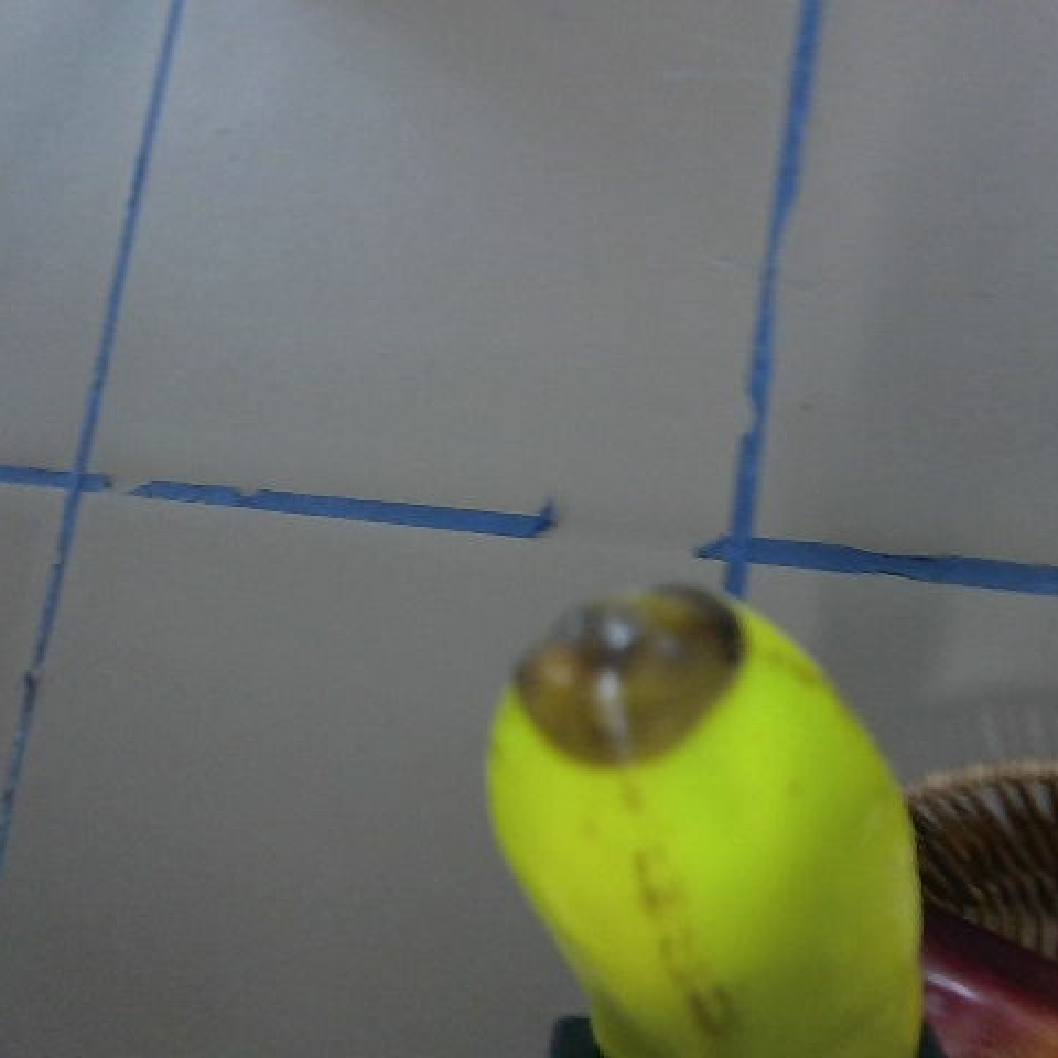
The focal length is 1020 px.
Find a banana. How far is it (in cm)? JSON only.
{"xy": [702, 821], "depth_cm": 11.6}
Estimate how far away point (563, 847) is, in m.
0.122
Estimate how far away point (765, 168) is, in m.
0.418
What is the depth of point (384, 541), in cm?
46.8
